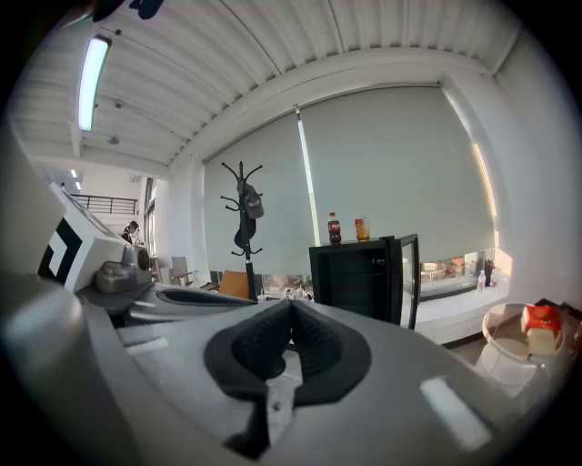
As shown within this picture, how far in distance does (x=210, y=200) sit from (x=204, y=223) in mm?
381

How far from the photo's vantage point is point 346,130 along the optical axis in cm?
108.1

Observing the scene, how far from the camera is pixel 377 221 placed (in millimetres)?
1006

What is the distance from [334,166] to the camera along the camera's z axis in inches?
44.97

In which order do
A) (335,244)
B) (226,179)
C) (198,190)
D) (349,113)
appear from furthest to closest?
(198,190) → (226,179) → (349,113) → (335,244)

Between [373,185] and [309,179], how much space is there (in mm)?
568

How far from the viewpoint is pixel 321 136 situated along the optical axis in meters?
1.181

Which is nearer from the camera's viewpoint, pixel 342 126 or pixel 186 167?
pixel 342 126

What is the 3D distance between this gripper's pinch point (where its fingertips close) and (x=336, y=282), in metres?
0.905

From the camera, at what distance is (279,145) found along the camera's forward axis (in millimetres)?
1372

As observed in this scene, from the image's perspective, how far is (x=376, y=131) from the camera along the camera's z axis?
0.968 meters

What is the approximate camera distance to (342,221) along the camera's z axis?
3.692 ft

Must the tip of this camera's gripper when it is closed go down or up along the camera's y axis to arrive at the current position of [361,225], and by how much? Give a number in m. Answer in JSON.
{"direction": "up", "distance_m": 0.086}

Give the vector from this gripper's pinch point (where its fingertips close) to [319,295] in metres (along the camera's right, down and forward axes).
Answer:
(0.143, 0.257, 0.527)

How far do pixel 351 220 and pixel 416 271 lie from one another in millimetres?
618

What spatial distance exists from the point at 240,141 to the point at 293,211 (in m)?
1.316

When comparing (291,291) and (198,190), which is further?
(198,190)

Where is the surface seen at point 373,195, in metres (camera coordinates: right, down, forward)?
(0.670, -0.306, 1.014)

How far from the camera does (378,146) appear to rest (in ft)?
3.183

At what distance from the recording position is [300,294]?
1245 mm

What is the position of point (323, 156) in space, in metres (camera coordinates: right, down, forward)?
(0.295, -0.719, 1.181)

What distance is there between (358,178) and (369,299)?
95.2 centimetres

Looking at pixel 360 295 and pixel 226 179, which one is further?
pixel 226 179

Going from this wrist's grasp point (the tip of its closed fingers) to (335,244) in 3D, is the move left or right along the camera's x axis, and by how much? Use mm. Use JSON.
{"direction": "right", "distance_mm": 212}

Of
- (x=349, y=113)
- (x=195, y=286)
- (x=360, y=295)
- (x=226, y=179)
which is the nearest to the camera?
(x=360, y=295)

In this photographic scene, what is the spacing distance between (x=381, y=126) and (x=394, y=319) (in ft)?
4.872

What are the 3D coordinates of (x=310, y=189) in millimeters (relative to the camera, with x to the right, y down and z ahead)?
(173, -397, 1239)
